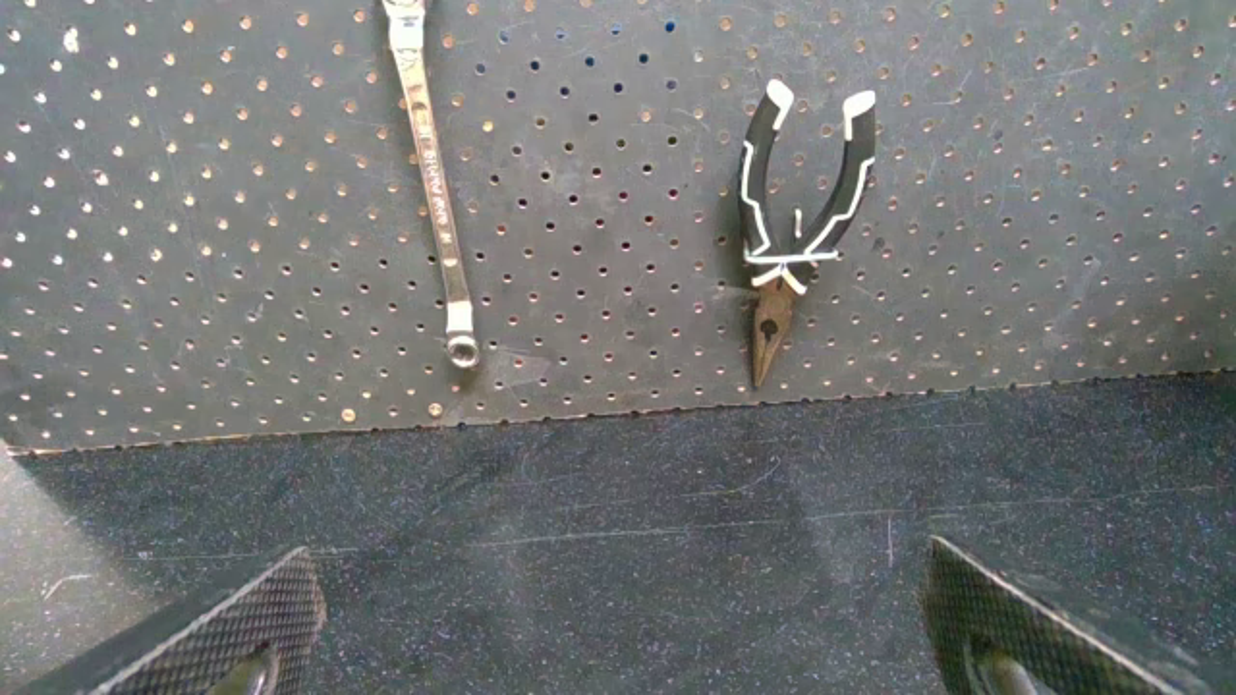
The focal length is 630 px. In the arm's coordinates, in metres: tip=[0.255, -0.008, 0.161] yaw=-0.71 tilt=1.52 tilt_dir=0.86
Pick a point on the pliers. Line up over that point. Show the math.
Pliers: pixel (779, 257)
Spot straight below the gripper: below the image
Error right in the image ~ 0.070 m
Error up in the image ~ 0.227 m
Image right, in the arm's axes = (cos(yaw), sin(yaw)) = (cos(-0.71), sin(-0.71)) = (0.758, -0.652)
Image up, in the arm's axes = (-sin(yaw), cos(yaw)) = (0.652, 0.758)
Move = error right * image right + error up * image up = 0.070 * (0.758, -0.652) + 0.227 * (0.652, 0.758) = (0.201, 0.126) m
Target = tip + move = (0.255, -0.008) + (0.201, 0.126) = (0.456, 0.118) m
Length of the move = sqrt(0.201**2 + 0.126**2) = 0.237 m
Lined up already (within 0.02 m)? 0.237 >= 0.02, so no
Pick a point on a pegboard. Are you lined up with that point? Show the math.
Pegboard: pixel (221, 280)
Spot straight below the gripper: below the image
Error right in the image ~ -0.222 m
Error up in the image ~ 0.231 m
Image right, in the arm's axes = (cos(yaw), sin(yaw)) = (cos(-0.71), sin(-0.71)) = (0.758, -0.652)
Image up, in the arm's axes = (-sin(yaw), cos(yaw)) = (0.652, 0.758)
Move = error right * image right + error up * image up = -0.222 * (0.758, -0.652) + 0.231 * (0.652, 0.758) = (-0.018, 0.320) m
Target = tip + move = (0.255, -0.008) + (-0.018, 0.320) = (0.237, 0.312) m
Length of the move = sqrt((-0.018)**2 + 0.320**2) = 0.321 m
Lined up (within 0.02 m)? 0.321 >= 0.02, so no
